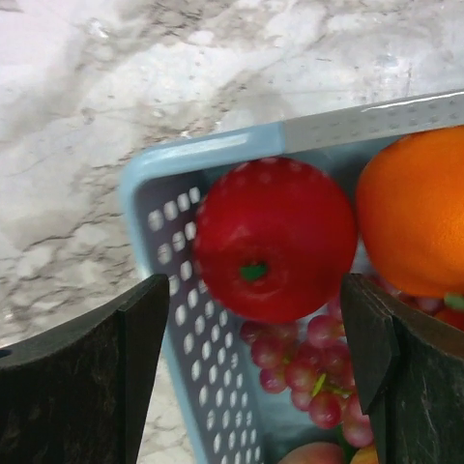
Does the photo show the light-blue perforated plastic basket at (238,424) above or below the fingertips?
Below.

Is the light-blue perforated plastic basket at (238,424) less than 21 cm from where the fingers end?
Yes.

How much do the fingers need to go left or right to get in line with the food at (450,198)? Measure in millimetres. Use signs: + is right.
+72

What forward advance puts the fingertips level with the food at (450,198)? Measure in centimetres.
1.6

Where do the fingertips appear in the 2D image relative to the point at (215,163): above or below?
Below.

